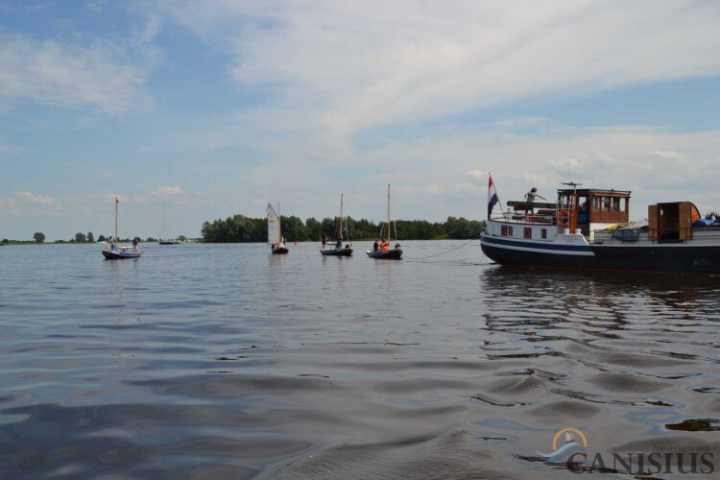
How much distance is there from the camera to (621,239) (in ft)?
114

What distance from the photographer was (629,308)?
17.0 metres

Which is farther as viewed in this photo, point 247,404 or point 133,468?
point 247,404

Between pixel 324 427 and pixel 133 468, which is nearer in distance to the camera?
pixel 133 468

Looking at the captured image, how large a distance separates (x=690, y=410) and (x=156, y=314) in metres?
14.2

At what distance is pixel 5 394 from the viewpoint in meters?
7.39

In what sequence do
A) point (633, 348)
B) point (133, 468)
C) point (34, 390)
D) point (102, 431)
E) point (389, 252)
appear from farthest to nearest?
1. point (389, 252)
2. point (633, 348)
3. point (34, 390)
4. point (102, 431)
5. point (133, 468)

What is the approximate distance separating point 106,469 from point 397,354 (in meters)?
5.84

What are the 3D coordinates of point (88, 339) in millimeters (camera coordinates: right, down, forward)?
(-5971, 2188, 11992)

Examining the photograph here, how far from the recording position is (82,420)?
20.2 feet

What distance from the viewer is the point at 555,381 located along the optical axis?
760 centimetres

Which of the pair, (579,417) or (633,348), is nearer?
(579,417)

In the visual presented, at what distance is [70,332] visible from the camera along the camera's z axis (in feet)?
42.6

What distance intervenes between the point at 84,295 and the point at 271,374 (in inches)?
728

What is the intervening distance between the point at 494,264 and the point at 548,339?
38.6 m

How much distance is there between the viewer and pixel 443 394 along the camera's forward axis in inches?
281

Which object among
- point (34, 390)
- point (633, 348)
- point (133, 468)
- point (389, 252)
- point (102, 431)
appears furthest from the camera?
point (389, 252)

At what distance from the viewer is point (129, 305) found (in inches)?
750

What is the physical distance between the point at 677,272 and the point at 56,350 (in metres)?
32.2

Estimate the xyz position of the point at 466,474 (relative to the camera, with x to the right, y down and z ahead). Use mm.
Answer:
(877, 1941, 4504)

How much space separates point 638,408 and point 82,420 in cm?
639

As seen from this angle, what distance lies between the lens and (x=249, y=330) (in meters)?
13.0

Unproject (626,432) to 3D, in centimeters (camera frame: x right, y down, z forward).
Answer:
(267, 193, 545)
